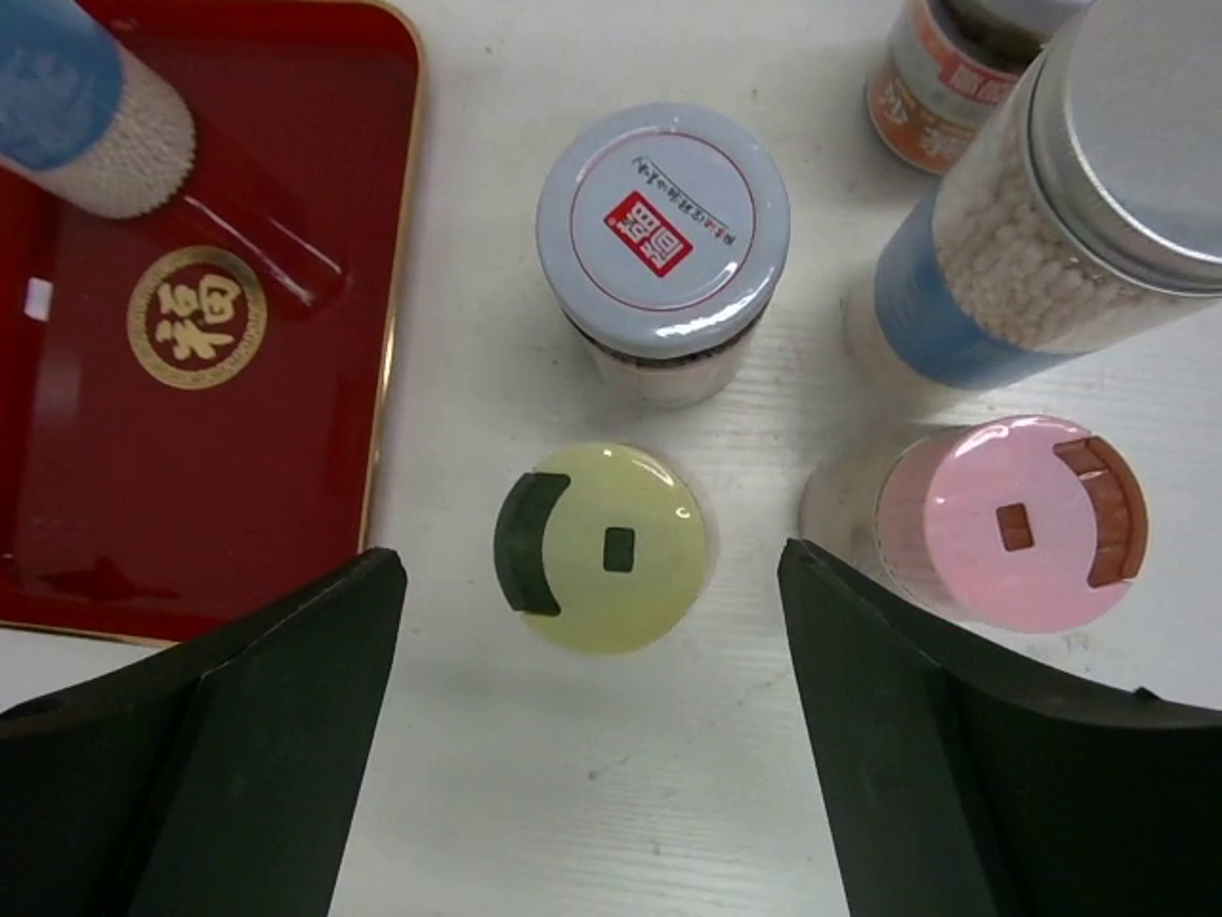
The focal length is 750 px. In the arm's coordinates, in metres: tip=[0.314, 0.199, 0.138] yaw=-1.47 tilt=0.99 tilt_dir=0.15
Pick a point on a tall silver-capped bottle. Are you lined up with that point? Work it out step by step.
Tall silver-capped bottle: at (1127, 132)
Where the gripper would land if it went straight down: (597, 561)
Gap right in the image ~ 0.092 m
Gap up in the image ~ 0.068 m
Image right, in the arm's axes = (cos(yaw), sin(yaw)) = (cos(-1.47), sin(-1.47)) = (0.101, -0.995)
Image up, in the arm's axes = (-sin(yaw), cos(yaw)) = (0.995, 0.101)
Move = gap right * image right + gap up * image up = 0.092 * (0.101, -0.995) + 0.068 * (0.995, 0.101) = (0.077, -0.085) m
Goal = tip + move = (0.314, 0.199) + (0.077, -0.085) = (0.391, 0.114) m
Distance to move = sqrt(0.077**2 + (-0.085)**2) = 0.115 m
Lined up (within 0.02 m)? 0.115 >= 0.02, so no
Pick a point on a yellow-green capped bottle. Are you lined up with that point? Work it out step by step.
Yellow-green capped bottle: at (642, 572)
Where the gripper would land if it went straight down: (597, 561)
Gap right in the image ~ 0.010 m
Gap up in the image ~ -0.002 m
Image right, in the arm's axes = (cos(yaw), sin(yaw)) = (cos(-1.47), sin(-1.47)) = (0.101, -0.995)
Image up, in the arm's axes = (-sin(yaw), cos(yaw)) = (0.995, 0.101)
Move = gap right * image right + gap up * image up = 0.010 * (0.101, -0.995) + (-0.002) * (0.995, 0.101) = (-0.001, -0.010) m
Goal = tip + move = (0.314, 0.199) + (-0.001, -0.010) = (0.313, 0.189) m
Distance to move = sqrt((-0.001)**2 + (-0.010)**2) = 0.010 m
Lined up (within 0.02 m)? 0.010 < 0.02, so yes
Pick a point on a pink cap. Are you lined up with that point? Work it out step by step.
Pink cap: at (1011, 522)
Where the gripper would land if it went straight down: (597, 561)
Gap right in the image ~ 0.088 m
Gap up in the image ~ 0.007 m
Image right, in the arm's axes = (cos(yaw), sin(yaw)) = (cos(-1.47), sin(-1.47)) = (0.101, -0.995)
Image up, in the arm's axes = (-sin(yaw), cos(yaw)) = (0.995, 0.101)
Move = gap right * image right + gap up * image up = 0.088 * (0.101, -0.995) + 0.007 * (0.995, 0.101) = (0.016, -0.087) m
Goal = tip + move = (0.314, 0.199) + (0.016, -0.087) = (0.330, 0.112) m
Distance to move = sqrt(0.016**2 + (-0.087)**2) = 0.088 m
Lined up (within 0.02 m)? 0.088 >= 0.02, so no
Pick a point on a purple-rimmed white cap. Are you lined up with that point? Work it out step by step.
Purple-rimmed white cap: at (665, 220)
Where the gripper would land if it went straight down: (597, 561)
Gap right in the image ~ 0.016 m
Gap up in the image ~ 0.081 m
Image right, in the arm's axes = (cos(yaw), sin(yaw)) = (cos(-1.47), sin(-1.47)) = (0.101, -0.995)
Image up, in the arm's axes = (-sin(yaw), cos(yaw)) = (0.995, 0.101)
Move = gap right * image right + gap up * image up = 0.016 * (0.101, -0.995) + 0.081 * (0.995, 0.101) = (0.082, -0.008) m
Goal = tip + move = (0.314, 0.199) + (0.082, -0.008) = (0.396, 0.191) m
Distance to move = sqrt(0.082**2 + (-0.008)**2) = 0.082 m
Lined up (within 0.02 m)? 0.082 >= 0.02, so no
